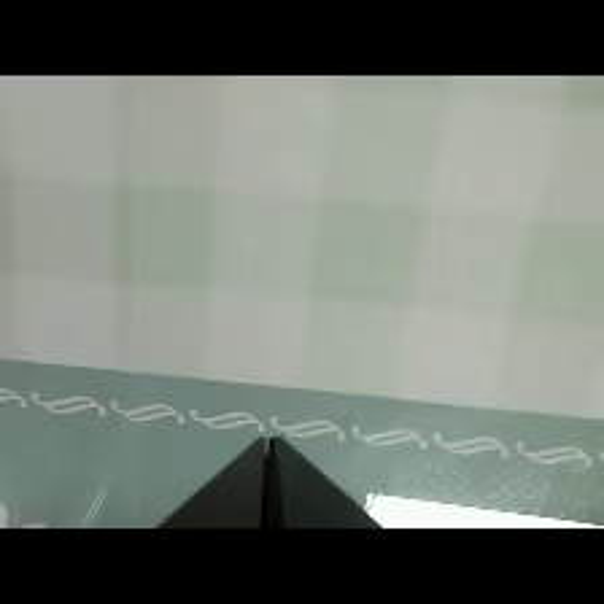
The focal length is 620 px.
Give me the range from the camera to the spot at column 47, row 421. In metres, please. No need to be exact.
0.29 m

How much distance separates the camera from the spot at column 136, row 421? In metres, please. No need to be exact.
0.28 m

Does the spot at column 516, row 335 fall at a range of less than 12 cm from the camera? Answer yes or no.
no

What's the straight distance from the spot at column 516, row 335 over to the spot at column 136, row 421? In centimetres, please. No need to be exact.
17 cm

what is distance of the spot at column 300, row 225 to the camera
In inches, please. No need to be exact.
10 in

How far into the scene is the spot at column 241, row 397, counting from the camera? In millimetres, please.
276 mm

